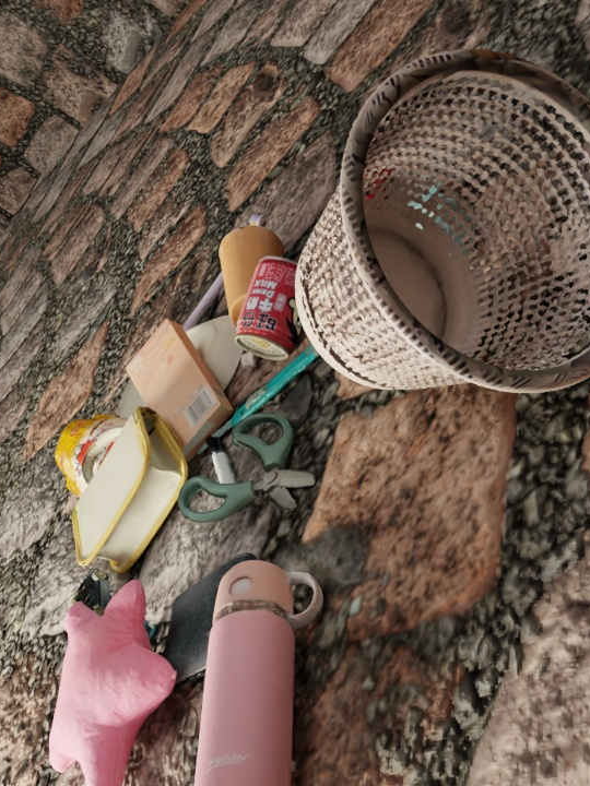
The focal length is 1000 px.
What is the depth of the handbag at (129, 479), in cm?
112.2
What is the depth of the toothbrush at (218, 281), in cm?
132.7
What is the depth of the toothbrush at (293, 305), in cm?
110.5
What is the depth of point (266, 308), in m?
1.024
